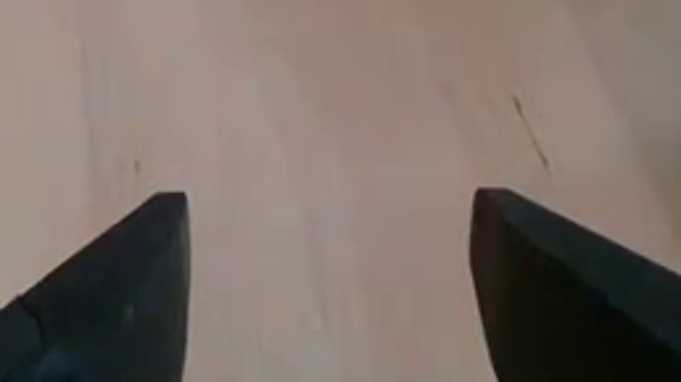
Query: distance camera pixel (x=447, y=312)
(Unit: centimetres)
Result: About 20.1 centimetres
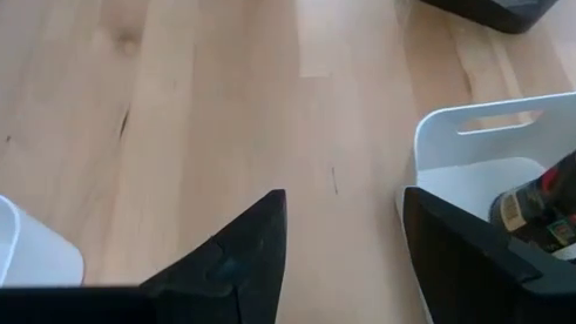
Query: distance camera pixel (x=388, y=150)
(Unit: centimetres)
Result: About 29.6 centimetres
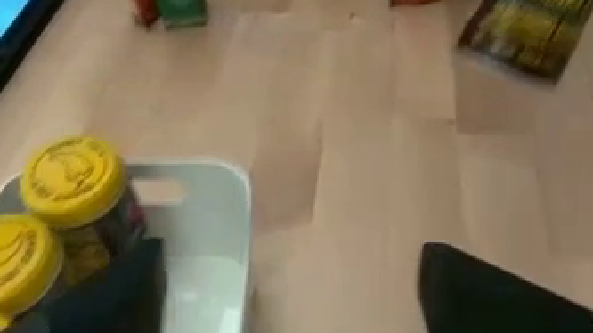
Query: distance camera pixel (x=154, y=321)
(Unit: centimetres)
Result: About 9.3 centimetres
